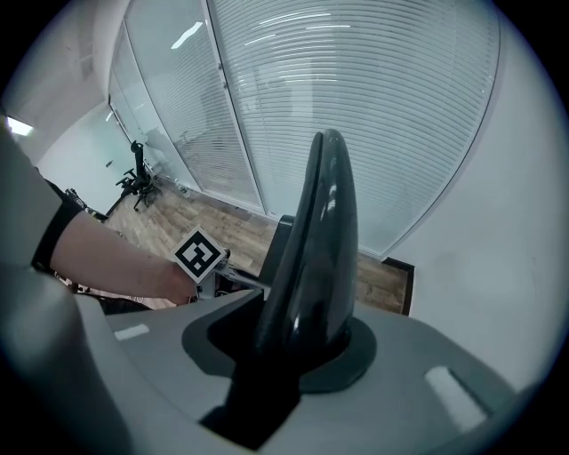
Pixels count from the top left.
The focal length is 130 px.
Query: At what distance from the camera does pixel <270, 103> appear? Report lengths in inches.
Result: About 22 inches.
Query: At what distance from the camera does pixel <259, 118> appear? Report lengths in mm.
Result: About 649 millimeters.
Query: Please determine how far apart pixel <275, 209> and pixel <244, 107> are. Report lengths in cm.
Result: About 85 centimeters.
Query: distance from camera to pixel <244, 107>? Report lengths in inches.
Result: About 24 inches.
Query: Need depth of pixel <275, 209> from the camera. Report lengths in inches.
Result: About 50 inches.
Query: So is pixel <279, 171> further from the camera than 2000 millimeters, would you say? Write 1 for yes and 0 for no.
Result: 0
